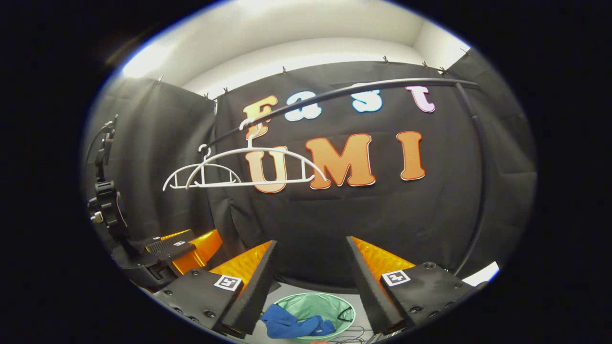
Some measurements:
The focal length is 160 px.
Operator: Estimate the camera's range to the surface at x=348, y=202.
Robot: 0.881m
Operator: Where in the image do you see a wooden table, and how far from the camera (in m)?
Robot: This image doesn't seem to have a wooden table in it.
